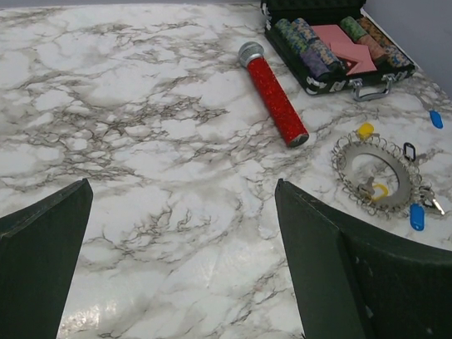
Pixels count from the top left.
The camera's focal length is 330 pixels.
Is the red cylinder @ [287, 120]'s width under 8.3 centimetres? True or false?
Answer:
true
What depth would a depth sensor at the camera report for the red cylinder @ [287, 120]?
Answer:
55 centimetres
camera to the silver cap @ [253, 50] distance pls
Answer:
62 centimetres
